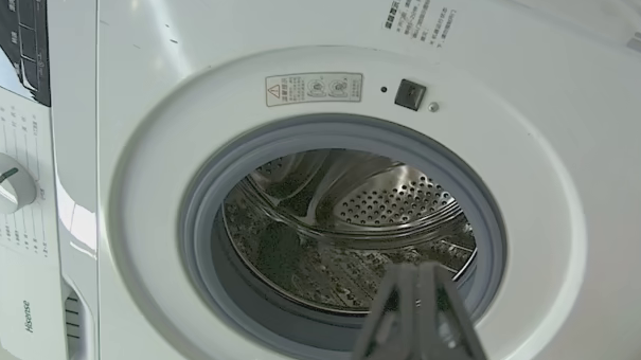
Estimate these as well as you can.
Please identify which of the spot at pixel (x=528, y=306) and the spot at pixel (x=158, y=83) is nearest the camera. The spot at pixel (x=158, y=83).
Please identify which of the spot at pixel (x=211, y=110) and the spot at pixel (x=127, y=298) is nearest the camera. The spot at pixel (x=211, y=110).
distance from camera to the spot at pixel (x=189, y=187)? 52.3 cm.
Measure the straight-line distance from the spot at pixel (x=211, y=110) to the spot at pixel (x=528, y=306). 37.9 cm.
what depth is the spot at pixel (x=639, y=218) at 45.0 cm.
Tell me how far into the scene the spot at pixel (x=483, y=252) sits, measured from the camera. 51.7 cm.
